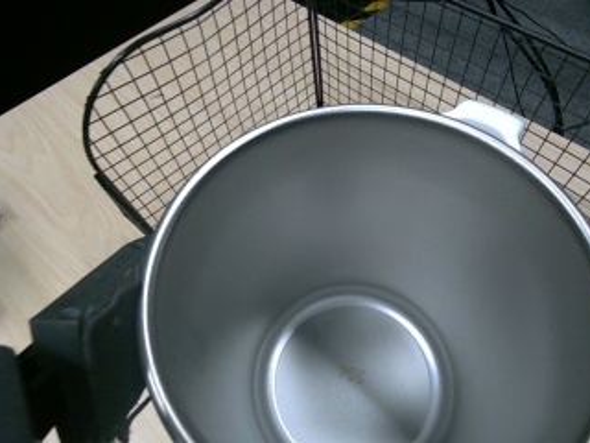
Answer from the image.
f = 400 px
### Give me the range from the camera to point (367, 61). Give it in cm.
44.3 cm

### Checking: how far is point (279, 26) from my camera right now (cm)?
49.7 cm

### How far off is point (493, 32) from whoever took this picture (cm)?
129.2 cm

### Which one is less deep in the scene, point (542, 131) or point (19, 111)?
point (542, 131)

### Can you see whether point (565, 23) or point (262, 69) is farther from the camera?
point (565, 23)

